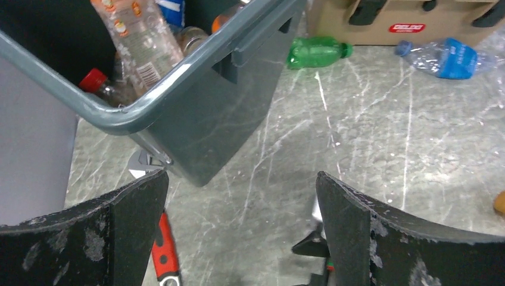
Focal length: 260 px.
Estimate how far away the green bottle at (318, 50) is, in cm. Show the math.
Actual size ≈ 6.2 cm
Edges: (318, 37), (320, 67)
Size in the image = √((320 − 318)² + (67 − 37)²) = 30 px
Depth = focal length × actual size ÷ size in the image = 260 × 6.2 ÷ 30 = 53.7 cm
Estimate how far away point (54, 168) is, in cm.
45.7
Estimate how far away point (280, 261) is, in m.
0.431
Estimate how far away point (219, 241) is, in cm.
43.9
